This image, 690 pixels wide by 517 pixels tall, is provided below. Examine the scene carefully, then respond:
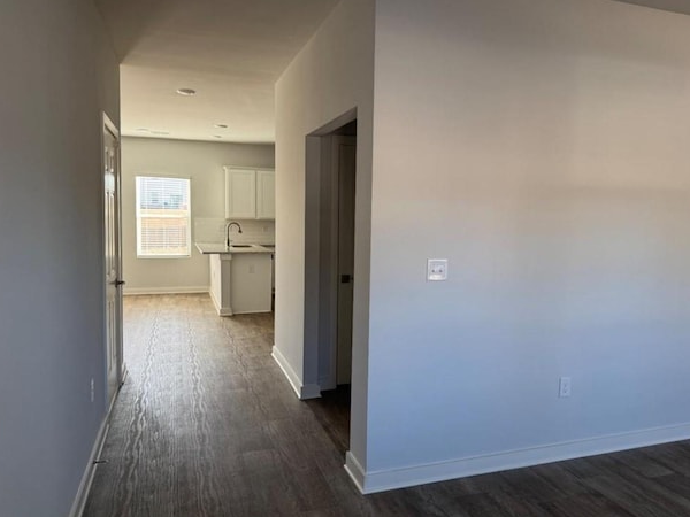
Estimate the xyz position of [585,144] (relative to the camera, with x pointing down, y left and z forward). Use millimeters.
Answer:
(-662, -1394, 2799)

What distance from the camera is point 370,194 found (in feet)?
8.00

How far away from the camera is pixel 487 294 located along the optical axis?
2.68m

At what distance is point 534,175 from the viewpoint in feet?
8.89

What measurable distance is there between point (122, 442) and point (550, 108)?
128 inches

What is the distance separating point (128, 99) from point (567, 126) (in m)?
4.57

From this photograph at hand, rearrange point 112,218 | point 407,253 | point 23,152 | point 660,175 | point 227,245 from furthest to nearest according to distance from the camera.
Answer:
point 227,245 > point 112,218 > point 660,175 > point 407,253 > point 23,152

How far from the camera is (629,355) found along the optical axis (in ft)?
9.89

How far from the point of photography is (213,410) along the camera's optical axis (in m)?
3.57

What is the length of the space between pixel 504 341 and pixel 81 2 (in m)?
2.90

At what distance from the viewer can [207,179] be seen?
8822 mm

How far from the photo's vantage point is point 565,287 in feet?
9.30

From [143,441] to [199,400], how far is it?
68 cm

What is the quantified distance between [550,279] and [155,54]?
10.8 feet

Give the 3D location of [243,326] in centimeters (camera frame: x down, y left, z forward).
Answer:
(86, 128, 618)

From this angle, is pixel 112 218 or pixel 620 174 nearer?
pixel 620 174

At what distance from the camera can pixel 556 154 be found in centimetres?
274

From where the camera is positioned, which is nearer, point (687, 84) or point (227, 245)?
point (687, 84)

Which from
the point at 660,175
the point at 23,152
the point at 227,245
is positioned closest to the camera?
the point at 23,152

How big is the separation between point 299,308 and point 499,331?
5.71 feet

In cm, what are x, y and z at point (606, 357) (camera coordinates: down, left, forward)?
(61, -160, 296)

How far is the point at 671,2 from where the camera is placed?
2746 millimetres

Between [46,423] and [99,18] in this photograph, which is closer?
[46,423]
